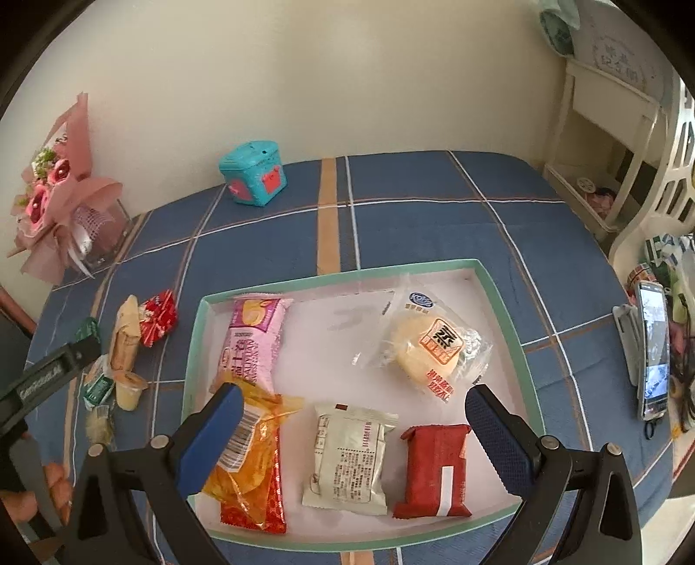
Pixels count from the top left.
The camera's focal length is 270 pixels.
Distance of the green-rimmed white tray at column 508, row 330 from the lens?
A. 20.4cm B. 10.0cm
A

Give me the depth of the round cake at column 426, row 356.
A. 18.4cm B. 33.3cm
A

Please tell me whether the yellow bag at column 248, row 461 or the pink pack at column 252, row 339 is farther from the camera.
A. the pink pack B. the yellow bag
A

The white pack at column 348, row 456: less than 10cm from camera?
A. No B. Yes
A

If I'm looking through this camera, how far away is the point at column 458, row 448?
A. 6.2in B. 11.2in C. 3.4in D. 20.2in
A

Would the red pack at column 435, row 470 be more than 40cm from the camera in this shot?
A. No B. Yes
A

